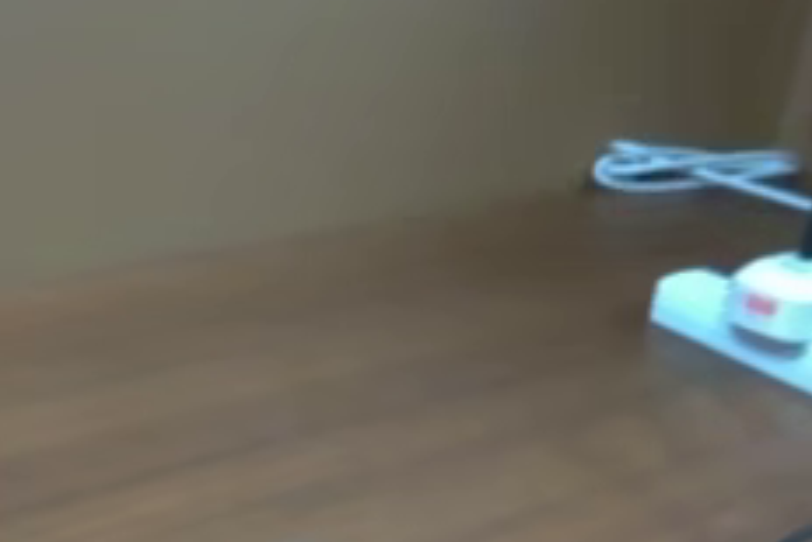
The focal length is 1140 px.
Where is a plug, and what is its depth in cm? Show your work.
Position in the image: (799, 295)
Edge pixels: (796, 257), (796, 344)
Span in the image = 344 − 257 = 87 px
Actual span ≈ 4.7 cm
Depth = focal length × actual span ÷ span in the image = 1140 × 4.7 ÷ 87 = 61.6 cm
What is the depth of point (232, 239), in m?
0.769
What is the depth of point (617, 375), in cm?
60.8
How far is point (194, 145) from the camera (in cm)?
72.2
